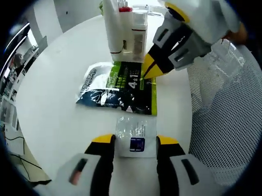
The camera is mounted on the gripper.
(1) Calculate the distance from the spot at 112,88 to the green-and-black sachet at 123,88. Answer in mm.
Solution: 19 millimeters
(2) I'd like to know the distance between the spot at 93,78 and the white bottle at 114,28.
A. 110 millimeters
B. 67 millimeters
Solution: A. 110 millimeters
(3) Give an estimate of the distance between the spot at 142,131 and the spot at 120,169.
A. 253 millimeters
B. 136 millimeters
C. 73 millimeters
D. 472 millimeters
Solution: C. 73 millimeters
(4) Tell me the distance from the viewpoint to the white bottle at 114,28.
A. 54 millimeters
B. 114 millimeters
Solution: B. 114 millimeters
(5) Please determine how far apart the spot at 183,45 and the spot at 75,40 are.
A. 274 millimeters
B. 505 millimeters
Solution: B. 505 millimeters
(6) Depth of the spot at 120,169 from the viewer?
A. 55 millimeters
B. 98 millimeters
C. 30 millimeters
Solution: B. 98 millimeters
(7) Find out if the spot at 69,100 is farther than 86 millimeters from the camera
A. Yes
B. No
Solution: A. Yes
